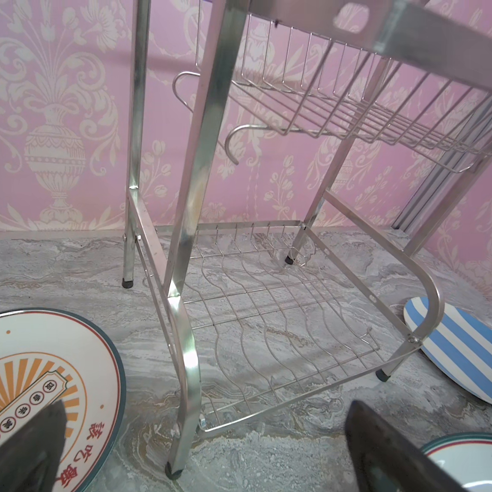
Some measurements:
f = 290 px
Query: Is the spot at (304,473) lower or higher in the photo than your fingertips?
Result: lower
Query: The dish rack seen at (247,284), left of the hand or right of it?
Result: right
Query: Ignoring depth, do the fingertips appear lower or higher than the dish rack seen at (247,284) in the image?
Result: lower
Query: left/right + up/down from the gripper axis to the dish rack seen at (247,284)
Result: right: 7.1 cm, down: 17.6 cm
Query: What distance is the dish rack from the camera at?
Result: 48.5 cm
